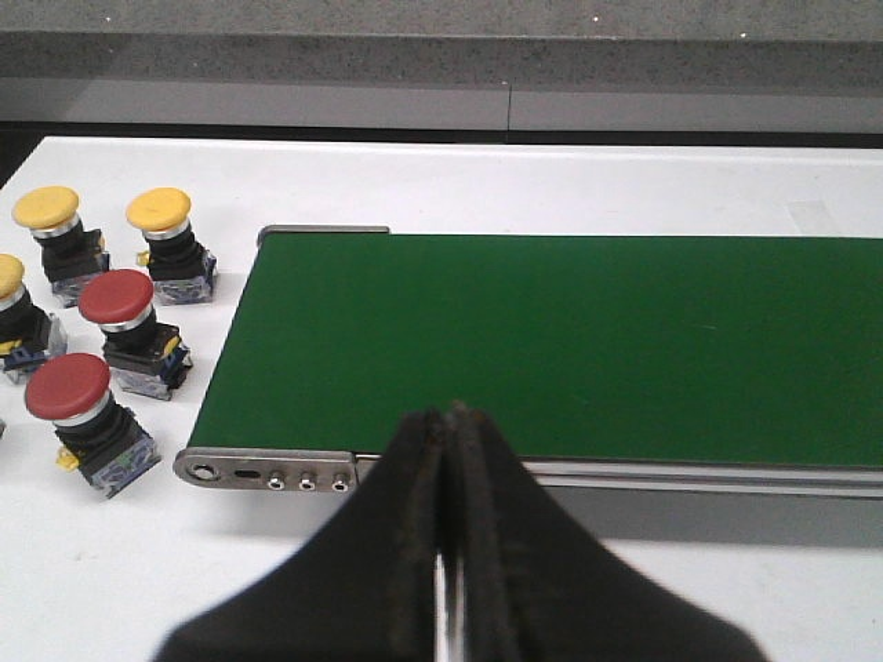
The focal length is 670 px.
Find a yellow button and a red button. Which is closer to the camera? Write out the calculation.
Yellow button: pixel (157, 210), depth ≈ 41.2 cm
Red button: pixel (69, 385), depth ≈ 32.1 cm
Compare the depths: 32.1 < 41.2
Closer: red button
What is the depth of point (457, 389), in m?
0.323
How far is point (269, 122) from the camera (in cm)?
59.4
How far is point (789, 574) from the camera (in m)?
0.326
